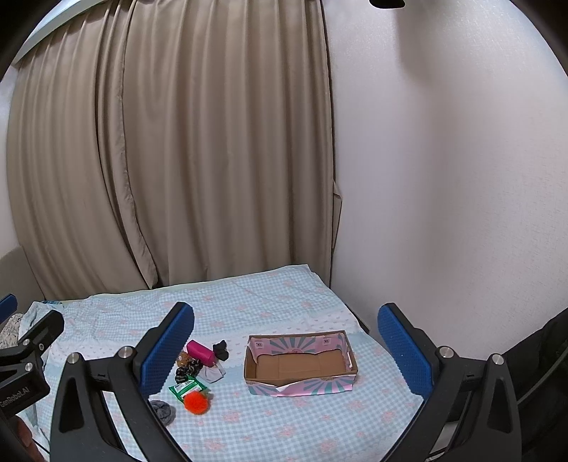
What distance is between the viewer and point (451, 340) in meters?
0.51

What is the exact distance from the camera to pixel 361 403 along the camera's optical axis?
471mm

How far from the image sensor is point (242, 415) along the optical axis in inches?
18.19

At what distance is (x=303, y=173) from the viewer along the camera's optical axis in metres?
1.10

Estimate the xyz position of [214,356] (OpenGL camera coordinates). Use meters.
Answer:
(-0.241, -0.410, -0.661)

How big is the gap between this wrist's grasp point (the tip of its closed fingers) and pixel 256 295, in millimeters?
873

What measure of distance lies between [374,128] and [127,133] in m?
1.12

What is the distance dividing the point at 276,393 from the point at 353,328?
41.1cm

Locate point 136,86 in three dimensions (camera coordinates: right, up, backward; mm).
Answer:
(-710, 738, -670)

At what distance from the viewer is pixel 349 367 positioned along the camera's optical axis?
552 mm

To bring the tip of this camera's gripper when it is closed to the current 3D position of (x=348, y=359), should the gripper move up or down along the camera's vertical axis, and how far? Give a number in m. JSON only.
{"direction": "down", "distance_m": 0.328}

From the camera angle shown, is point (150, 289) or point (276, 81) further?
point (150, 289)

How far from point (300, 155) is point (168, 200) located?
690 millimetres

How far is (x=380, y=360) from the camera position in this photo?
0.62m

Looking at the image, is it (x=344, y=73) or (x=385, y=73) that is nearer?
(x=385, y=73)

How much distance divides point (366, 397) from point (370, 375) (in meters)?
0.09

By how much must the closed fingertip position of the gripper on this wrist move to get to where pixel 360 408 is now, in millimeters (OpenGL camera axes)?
(218, -446, -328)

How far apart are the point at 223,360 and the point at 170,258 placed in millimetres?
601

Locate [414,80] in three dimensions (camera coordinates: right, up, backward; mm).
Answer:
(443, 537, -485)

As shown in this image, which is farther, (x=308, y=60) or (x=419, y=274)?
(x=308, y=60)

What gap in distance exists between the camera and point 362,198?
92.1cm

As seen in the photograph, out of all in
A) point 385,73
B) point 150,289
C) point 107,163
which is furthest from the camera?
point 150,289

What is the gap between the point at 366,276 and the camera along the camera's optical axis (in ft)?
3.14

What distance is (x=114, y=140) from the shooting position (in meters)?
0.70

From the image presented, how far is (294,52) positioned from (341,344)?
4.379 feet

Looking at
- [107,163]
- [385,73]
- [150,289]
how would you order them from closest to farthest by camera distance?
1. [385,73]
2. [107,163]
3. [150,289]

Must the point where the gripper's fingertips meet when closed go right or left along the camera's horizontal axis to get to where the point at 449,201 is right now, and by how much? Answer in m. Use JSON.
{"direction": "right", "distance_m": 0.497}
